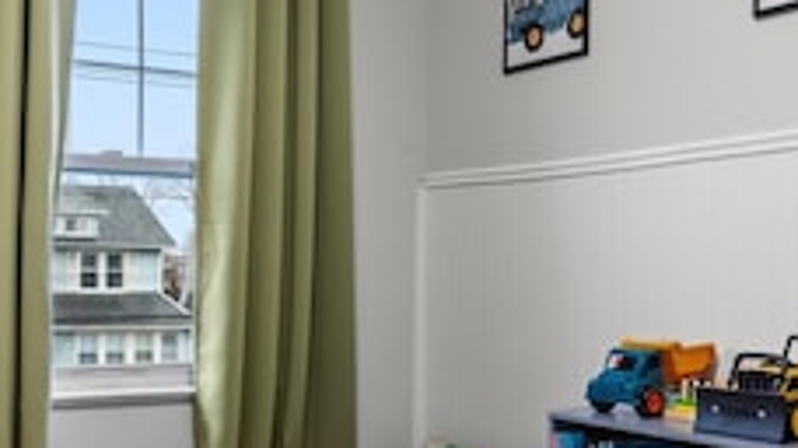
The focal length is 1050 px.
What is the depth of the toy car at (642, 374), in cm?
242.6
